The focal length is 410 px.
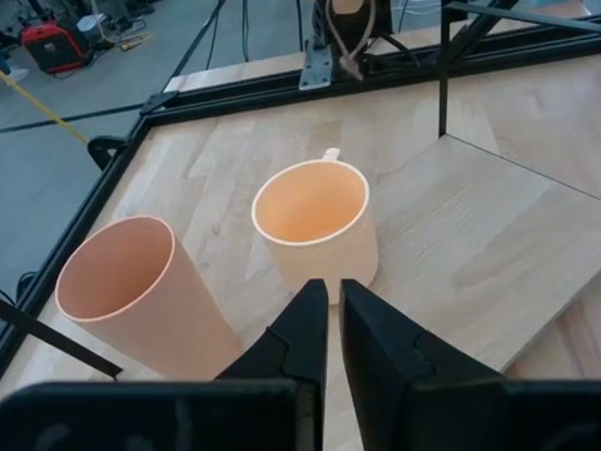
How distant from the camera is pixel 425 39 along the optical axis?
0.672 m

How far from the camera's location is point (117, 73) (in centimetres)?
340.8

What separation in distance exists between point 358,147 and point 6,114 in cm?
389.0

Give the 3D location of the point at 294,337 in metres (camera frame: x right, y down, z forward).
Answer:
(-0.001, 0.020, 0.071)

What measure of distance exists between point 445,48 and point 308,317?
38.2cm

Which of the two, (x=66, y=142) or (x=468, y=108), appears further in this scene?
(x=66, y=142)

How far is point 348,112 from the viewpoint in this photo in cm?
59.9

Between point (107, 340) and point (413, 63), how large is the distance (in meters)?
0.569

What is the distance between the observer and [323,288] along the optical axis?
0.326ft

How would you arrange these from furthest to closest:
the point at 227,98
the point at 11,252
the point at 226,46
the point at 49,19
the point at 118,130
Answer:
the point at 49,19
the point at 226,46
the point at 118,130
the point at 11,252
the point at 227,98

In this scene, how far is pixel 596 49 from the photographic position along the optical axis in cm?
54.6

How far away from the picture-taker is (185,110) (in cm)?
69.5

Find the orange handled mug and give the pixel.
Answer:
(313, 232)

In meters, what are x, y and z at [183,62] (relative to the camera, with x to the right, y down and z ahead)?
(-0.882, -1.230, 3.043)

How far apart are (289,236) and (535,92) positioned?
0.408 m

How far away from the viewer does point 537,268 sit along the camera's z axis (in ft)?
1.013

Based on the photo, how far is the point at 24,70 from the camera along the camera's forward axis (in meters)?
4.038

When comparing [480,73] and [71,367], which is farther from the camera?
[480,73]
